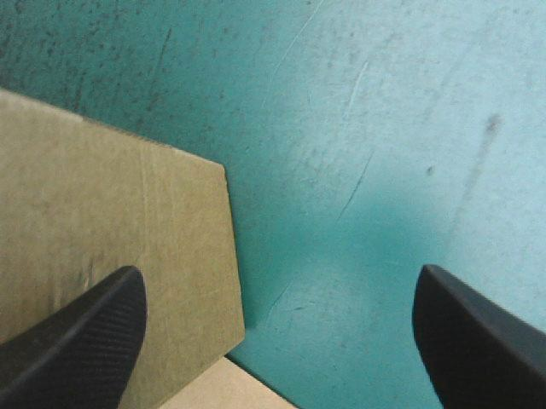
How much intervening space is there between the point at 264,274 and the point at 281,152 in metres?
0.07

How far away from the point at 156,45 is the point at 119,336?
20.7 cm

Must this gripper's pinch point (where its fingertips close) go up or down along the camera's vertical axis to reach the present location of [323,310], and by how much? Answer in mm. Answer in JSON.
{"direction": "down", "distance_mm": 39}

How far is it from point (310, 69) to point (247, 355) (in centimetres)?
17.1

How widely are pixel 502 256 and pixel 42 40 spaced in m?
0.31

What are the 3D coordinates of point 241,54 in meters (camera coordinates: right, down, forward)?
(-0.018, -0.078, 0.252)

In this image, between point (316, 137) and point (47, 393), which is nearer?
point (47, 393)

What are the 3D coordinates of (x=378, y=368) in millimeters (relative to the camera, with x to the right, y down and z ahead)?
(58, 100, 231)

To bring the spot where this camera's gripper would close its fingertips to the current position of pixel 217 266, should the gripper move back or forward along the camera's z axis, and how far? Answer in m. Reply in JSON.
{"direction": "forward", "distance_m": 0.097}

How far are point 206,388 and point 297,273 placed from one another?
0.290 feet

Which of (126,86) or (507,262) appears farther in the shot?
(126,86)

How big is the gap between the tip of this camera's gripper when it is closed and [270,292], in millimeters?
128

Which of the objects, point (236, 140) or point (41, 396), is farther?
point (236, 140)

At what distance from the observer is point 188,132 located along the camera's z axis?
26.0cm

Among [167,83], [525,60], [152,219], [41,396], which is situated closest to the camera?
[41,396]

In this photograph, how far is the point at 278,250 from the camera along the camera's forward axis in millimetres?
246

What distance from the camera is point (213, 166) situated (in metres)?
0.24

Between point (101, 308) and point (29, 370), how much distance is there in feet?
0.08

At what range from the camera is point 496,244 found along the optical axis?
0.709ft

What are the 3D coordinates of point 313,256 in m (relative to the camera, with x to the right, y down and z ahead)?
(0.024, 0.041, 0.241)

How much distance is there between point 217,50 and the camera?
256 mm

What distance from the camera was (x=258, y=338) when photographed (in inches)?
9.79

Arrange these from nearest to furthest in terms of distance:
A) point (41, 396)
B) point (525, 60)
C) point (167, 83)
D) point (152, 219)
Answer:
point (41, 396), point (152, 219), point (525, 60), point (167, 83)

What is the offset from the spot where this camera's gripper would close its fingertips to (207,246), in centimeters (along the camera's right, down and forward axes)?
(-3.4, -0.1, 8.8)

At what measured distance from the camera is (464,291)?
0.10m

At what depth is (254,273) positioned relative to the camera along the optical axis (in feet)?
0.82

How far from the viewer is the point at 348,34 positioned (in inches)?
9.26
